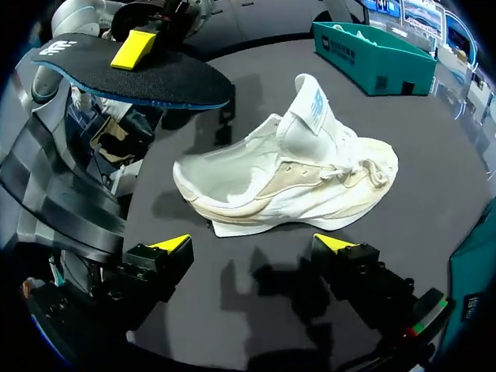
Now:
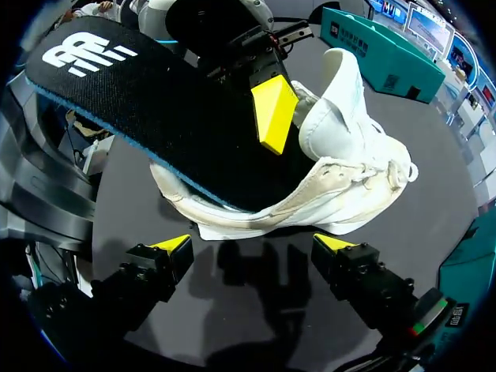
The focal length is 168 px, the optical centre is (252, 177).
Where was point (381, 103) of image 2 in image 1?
[373, 106]
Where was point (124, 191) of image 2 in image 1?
[153, 205]
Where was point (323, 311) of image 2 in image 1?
[322, 300]
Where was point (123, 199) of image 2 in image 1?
[153, 211]
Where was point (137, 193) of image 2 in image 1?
[165, 205]
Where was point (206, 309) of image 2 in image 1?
[219, 297]
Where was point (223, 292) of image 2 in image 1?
[233, 281]
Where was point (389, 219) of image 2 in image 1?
[384, 213]
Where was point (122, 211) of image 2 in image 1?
[152, 221]
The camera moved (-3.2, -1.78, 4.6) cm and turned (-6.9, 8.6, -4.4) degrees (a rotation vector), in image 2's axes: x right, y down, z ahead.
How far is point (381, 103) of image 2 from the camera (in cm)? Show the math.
Match in image 1: (373, 106)
Lens distortion: too large to triangulate
Estimated depth ~ 25.9 cm
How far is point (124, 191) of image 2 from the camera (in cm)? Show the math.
Match in image 1: (153, 205)
Lens distortion: too large to triangulate
Estimated depth ~ 21.9 cm
